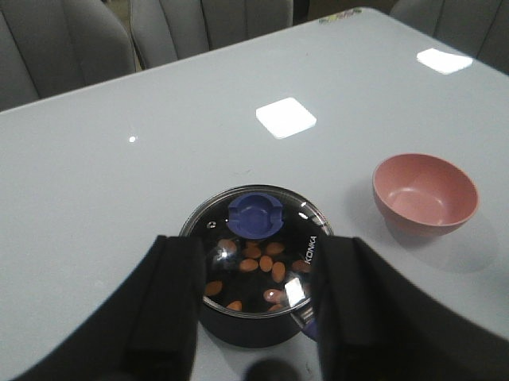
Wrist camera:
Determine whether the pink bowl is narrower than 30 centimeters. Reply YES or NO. YES
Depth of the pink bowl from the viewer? Roughly 56.9 centimeters
